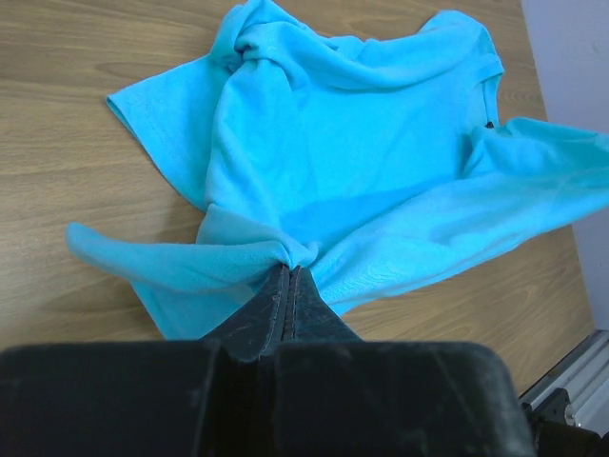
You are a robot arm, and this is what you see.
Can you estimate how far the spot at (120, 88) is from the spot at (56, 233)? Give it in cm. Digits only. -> 10.6
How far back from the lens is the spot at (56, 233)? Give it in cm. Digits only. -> 21.9
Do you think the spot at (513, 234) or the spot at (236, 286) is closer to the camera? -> spot at (236, 286)
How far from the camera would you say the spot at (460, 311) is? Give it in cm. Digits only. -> 42.6
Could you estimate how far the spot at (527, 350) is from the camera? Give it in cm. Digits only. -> 49.9
